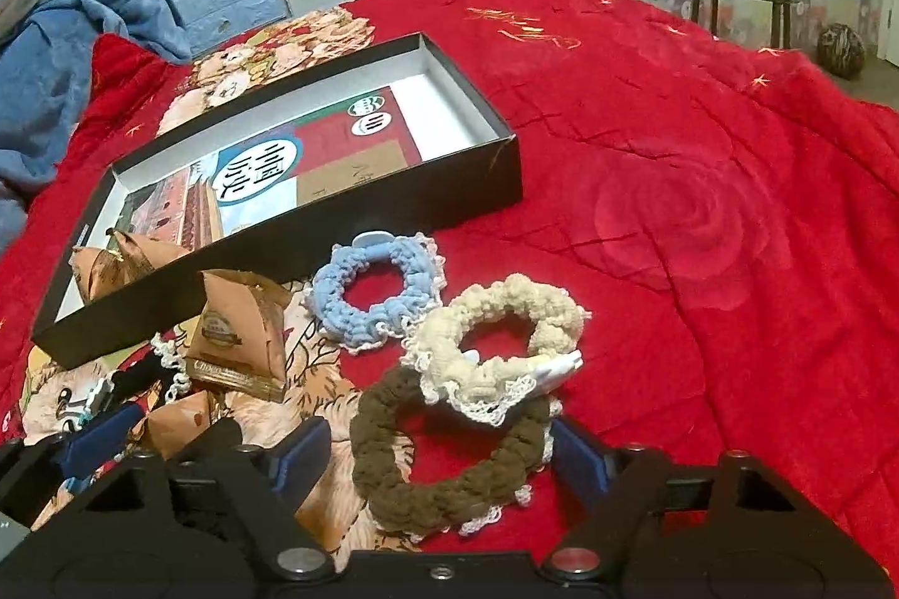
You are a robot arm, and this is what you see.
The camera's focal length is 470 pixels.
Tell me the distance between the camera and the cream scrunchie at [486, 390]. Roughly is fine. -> 139 mm
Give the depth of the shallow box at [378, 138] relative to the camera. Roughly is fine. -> 309 mm
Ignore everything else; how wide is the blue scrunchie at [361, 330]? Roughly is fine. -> 64 mm
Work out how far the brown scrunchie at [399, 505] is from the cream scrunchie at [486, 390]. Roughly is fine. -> 47 mm
